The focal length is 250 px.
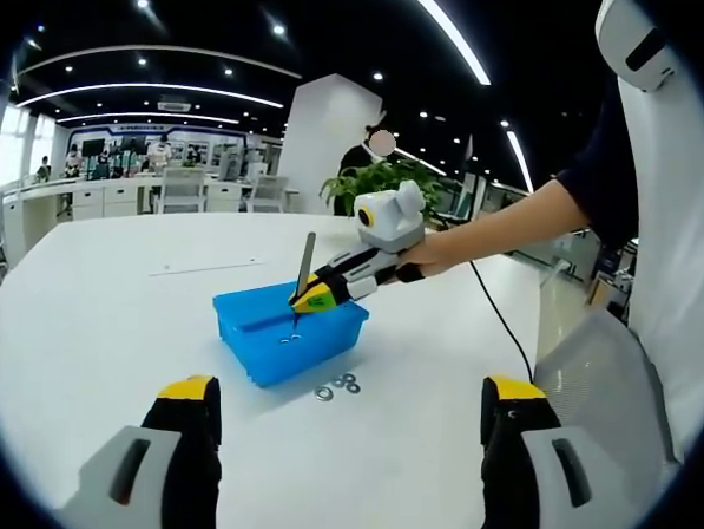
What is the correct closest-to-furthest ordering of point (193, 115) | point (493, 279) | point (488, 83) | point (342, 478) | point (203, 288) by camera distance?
point (342, 478), point (203, 288), point (493, 279), point (488, 83), point (193, 115)

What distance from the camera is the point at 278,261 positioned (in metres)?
0.575

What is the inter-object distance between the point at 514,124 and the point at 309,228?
4129 mm

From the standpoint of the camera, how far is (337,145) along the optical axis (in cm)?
325.0

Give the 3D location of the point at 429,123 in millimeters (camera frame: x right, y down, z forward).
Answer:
(1479, -2678, 4021)

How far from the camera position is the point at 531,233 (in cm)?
25.3

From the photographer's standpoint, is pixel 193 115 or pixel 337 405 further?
pixel 193 115

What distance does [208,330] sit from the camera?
280 millimetres

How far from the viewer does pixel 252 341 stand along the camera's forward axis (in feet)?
0.929

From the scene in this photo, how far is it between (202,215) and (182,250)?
1.534 ft

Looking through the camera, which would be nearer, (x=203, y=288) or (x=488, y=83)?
(x=203, y=288)

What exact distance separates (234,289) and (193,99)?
5.945 m

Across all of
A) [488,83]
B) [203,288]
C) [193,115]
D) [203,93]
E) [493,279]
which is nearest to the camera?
[203,288]

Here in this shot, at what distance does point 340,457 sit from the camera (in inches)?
6.44

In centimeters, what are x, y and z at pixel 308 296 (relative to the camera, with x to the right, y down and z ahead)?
(-4.9, 3.6, 27.4)

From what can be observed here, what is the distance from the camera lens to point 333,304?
27.6 centimetres

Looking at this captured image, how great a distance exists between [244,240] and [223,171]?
2.975m

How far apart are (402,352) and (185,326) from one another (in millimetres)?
304

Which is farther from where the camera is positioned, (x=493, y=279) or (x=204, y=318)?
(x=493, y=279)

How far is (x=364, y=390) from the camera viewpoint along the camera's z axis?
9.89 inches

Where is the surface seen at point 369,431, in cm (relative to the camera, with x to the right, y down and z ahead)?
(1.7, 15.8, 19.7)

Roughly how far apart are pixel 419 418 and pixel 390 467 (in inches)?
2.84

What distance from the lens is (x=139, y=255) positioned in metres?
0.409
